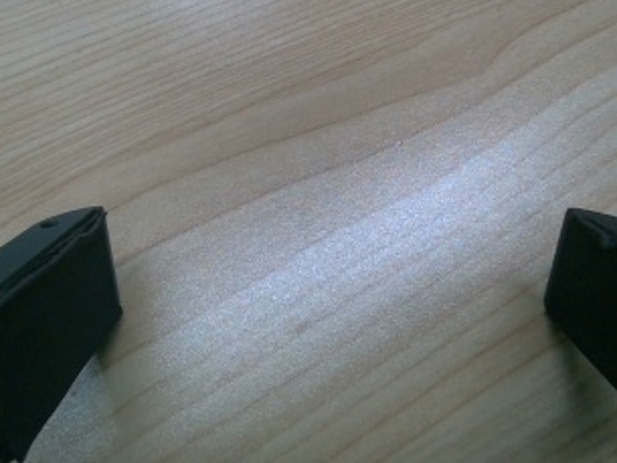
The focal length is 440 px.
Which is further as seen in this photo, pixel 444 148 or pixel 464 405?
pixel 444 148

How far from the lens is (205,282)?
9.9 centimetres

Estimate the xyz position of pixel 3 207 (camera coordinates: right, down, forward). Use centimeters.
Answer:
(-7.4, -0.6, 10.5)

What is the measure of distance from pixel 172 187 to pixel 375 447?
7.4 centimetres

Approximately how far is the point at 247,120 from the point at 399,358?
0.231ft

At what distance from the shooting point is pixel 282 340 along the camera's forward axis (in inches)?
3.72

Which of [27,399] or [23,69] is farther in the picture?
[23,69]

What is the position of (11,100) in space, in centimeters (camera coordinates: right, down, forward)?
(-8.0, -3.6, 11.7)

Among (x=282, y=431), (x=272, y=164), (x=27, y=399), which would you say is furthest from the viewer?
(x=272, y=164)

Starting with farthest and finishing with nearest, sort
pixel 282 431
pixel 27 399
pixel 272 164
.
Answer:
pixel 272 164, pixel 282 431, pixel 27 399

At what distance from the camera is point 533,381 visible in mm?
92

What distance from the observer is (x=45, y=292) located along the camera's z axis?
0.064 m

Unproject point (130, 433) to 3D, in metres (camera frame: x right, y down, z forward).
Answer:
(-0.036, 0.040, 0.087)

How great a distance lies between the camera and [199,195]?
107 millimetres

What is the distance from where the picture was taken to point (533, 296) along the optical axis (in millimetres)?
99

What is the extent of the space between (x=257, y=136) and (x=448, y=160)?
0.049m

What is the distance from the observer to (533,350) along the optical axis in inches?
3.73

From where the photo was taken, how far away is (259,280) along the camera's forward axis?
0.327 ft

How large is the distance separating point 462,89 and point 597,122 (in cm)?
3.7

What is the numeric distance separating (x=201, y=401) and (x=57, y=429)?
0.029 m

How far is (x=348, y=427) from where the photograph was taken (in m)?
0.088

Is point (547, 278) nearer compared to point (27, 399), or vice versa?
point (27, 399)
